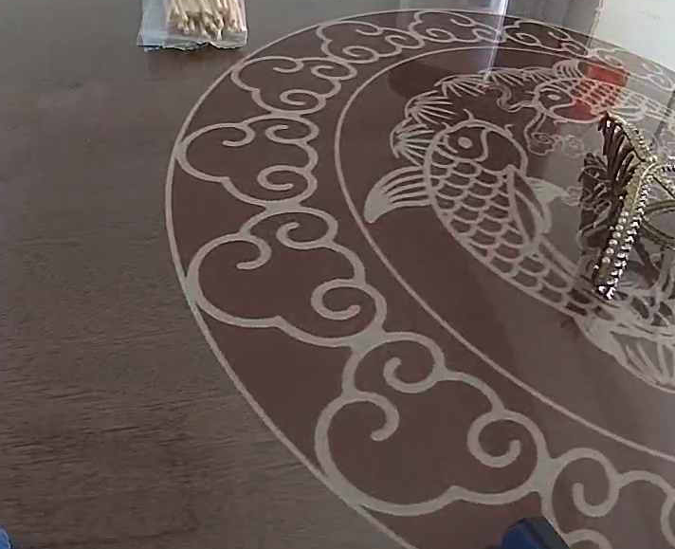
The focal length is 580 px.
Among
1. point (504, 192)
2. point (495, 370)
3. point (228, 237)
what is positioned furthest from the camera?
point (504, 192)

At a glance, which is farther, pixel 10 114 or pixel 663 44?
pixel 663 44

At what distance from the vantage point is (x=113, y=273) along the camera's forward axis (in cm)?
15.1

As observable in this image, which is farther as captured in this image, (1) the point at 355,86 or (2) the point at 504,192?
(1) the point at 355,86

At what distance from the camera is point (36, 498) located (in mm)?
105

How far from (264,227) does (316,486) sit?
8.0cm

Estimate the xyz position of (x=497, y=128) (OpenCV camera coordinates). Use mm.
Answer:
(64, -59, 223)

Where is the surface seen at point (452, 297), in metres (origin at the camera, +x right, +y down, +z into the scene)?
(0.032, 0.006, 0.158)

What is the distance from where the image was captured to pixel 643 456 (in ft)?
0.426

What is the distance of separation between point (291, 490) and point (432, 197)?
107 millimetres

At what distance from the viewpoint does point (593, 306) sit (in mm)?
163

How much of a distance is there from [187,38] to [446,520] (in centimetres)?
21.8

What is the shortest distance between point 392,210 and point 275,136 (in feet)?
0.172

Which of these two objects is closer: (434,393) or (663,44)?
(434,393)

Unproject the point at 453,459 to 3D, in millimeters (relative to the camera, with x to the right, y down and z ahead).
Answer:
(27, 40, 124)

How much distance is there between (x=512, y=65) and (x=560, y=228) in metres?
0.122

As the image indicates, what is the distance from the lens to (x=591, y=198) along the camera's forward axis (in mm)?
200

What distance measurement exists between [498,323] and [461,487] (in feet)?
0.162

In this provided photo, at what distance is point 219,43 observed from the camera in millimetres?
245

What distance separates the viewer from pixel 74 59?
23.8 centimetres

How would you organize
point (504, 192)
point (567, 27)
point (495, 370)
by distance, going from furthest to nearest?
1. point (567, 27)
2. point (504, 192)
3. point (495, 370)

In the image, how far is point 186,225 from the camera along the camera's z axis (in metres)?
0.166

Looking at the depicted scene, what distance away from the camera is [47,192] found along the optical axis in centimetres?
17.2
